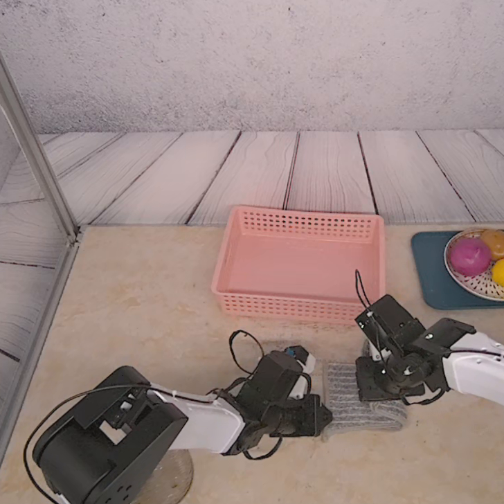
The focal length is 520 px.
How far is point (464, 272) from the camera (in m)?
1.10
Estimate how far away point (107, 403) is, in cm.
51.4
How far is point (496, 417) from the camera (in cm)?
93.7
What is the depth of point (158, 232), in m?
1.24
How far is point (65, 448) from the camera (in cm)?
49.1
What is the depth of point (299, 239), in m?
1.21
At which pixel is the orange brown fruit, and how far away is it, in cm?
(498, 244), 111.8 cm
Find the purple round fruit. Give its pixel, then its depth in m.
(467, 255), 1.089 m
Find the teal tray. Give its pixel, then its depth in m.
(428, 248), 1.177 m
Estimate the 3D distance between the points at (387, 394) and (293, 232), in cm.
50.9
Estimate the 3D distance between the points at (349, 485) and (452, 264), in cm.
51.3
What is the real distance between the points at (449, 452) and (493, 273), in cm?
39.5
